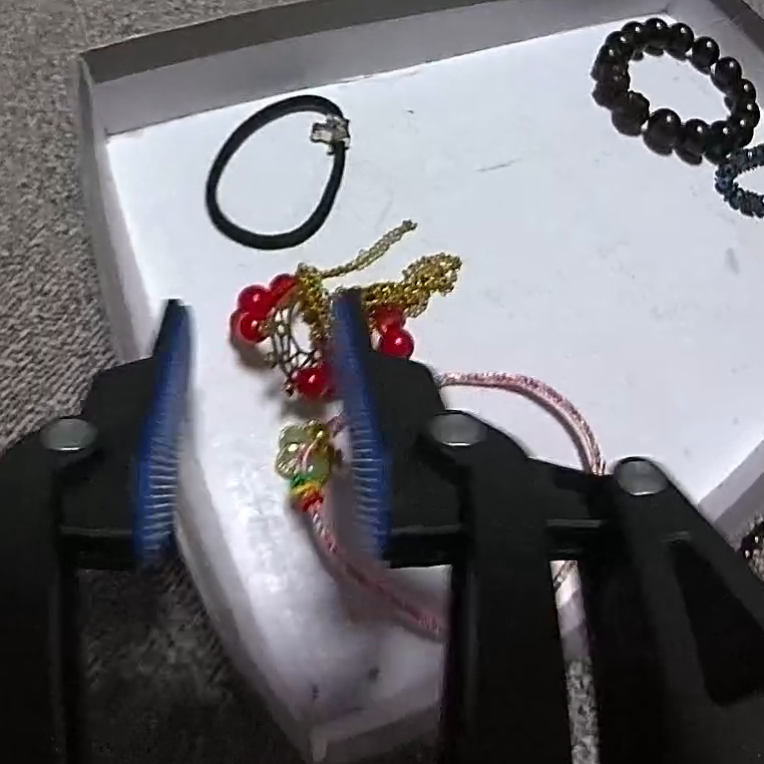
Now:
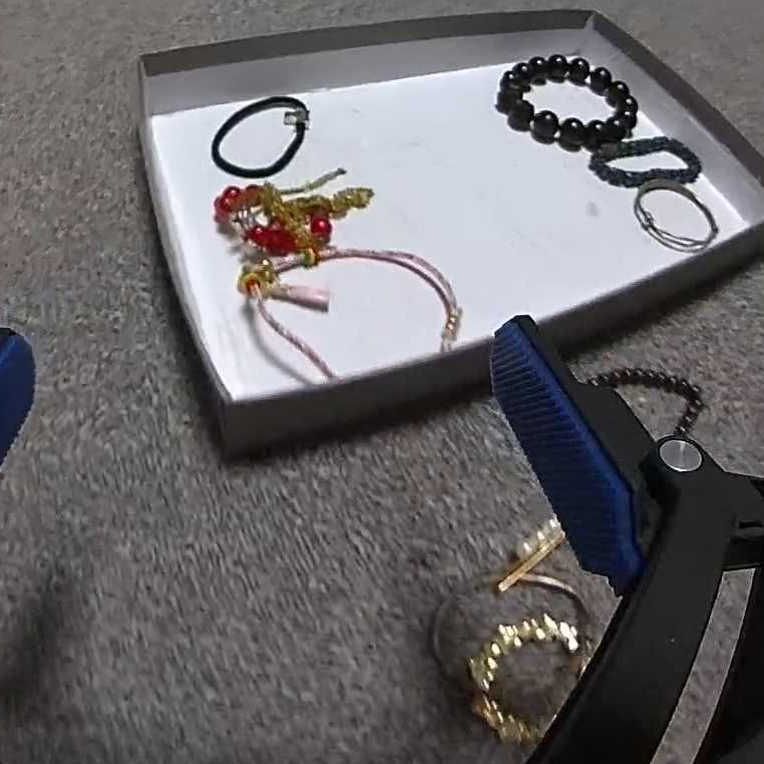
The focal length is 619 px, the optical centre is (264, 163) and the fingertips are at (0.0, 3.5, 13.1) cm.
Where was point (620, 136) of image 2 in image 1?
[744, 141]
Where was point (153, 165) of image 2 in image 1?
[117, 233]
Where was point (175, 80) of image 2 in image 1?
[142, 82]
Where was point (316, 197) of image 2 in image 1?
[380, 283]
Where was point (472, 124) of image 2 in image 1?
[568, 127]
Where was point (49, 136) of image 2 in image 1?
out of view
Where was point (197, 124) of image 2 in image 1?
[179, 151]
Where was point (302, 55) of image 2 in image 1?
[325, 33]
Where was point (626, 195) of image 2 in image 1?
[760, 228]
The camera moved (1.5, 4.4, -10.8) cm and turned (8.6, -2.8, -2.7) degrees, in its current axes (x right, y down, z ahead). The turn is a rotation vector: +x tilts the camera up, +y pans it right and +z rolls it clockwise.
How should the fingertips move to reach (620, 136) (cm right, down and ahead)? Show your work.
In image 1: (744, 141)
Lens distortion: too large to triangulate
Estimated depth ≈ 29.7 cm
Right of the camera ≈ 19.4 cm
Down from the camera ≈ -1.5 cm
Offset = (right, down, depth) - fingertips = (19.4, -1.5, 29.7) - (0.0, 3.5, 13.1) = (19.4, -5.0, 16.6) cm
Between the fingers? no
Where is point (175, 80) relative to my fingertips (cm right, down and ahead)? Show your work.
In image 1: (142, 82)
Lens distortion: small
Corrected for the turn = (142, 82) rotated by (-8.6, 2.8, 2.7) degrees = (176, 171)
Parallax in y = 171 - 80 = 91 px
Pixels from centre = 171 - 163 = 8 px
Depth = (focal length · move down - pixels from centre · move ahead) / parallax = (619 · 4.4 - 8 · (-10.8)) / 91 = (2723.6 - (-86.4)) / 91 = 2810 / 91 = 30.9 cm
Right of the camera = (x - centre x) · depth / focal length = (175 - 264) · 30.9 / 619 = -4.4 cm
Down from the camera = (y - centre y) · depth / focal length = (80 - 163) · 30.9 / 619 = -4.1 cm
Offset = (right, down, depth) - fingertips = (-4.4, -4.1, 30.9) - (0.0, 3.5, 13.1) = (-4.4, -7.6, 17.8) cm
Between the fingers? no
